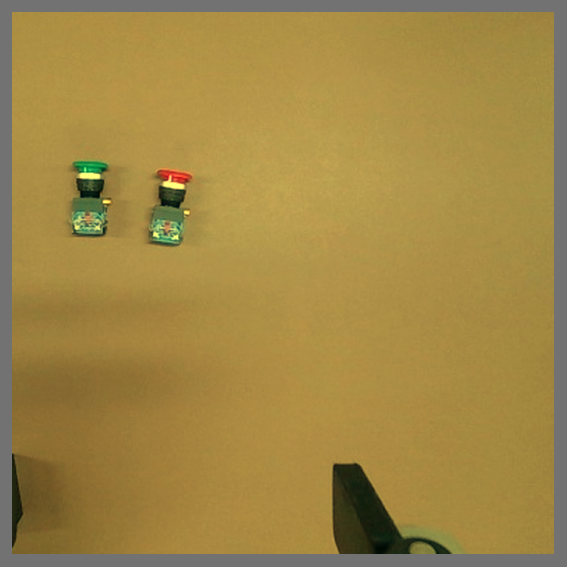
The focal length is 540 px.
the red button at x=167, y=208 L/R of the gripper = left
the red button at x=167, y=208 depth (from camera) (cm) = 57.7
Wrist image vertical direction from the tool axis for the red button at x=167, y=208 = up
